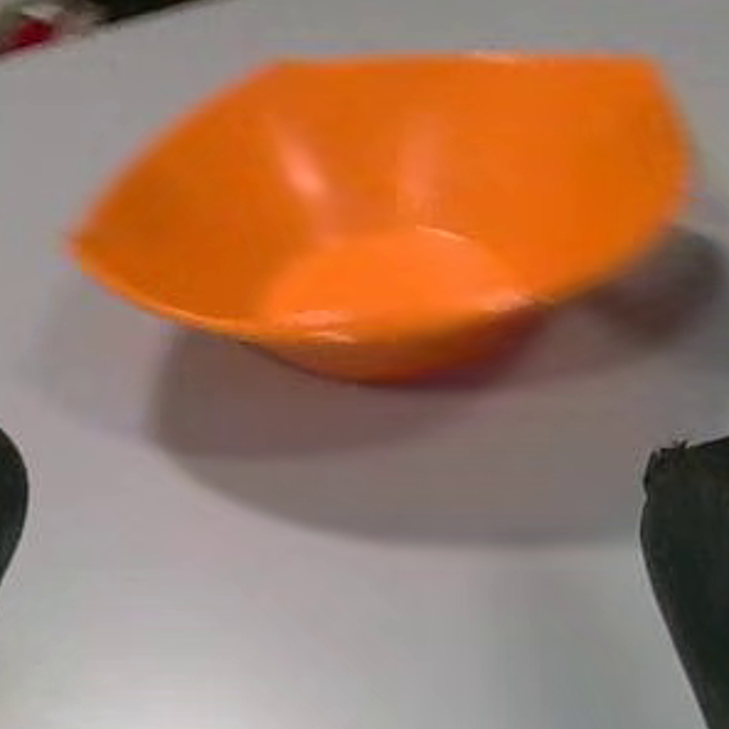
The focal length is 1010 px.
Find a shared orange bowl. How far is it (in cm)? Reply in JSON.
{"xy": [363, 217], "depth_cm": 37.6}
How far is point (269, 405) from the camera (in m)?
0.314
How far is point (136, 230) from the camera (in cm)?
33.2
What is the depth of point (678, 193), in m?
0.279
